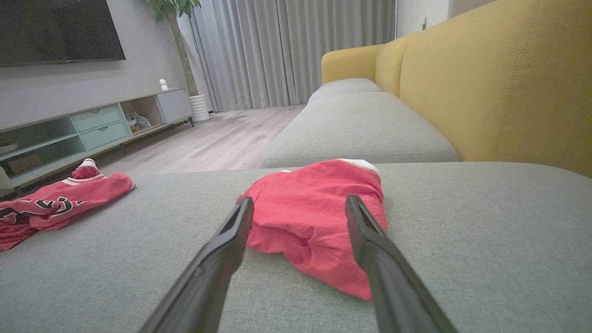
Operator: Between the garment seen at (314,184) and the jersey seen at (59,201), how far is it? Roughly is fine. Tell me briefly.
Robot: Looks like 40 cm.
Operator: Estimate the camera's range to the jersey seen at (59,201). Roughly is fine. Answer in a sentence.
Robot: The camera is 34 cm from the jersey seen at (59,201).
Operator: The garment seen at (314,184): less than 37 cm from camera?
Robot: yes
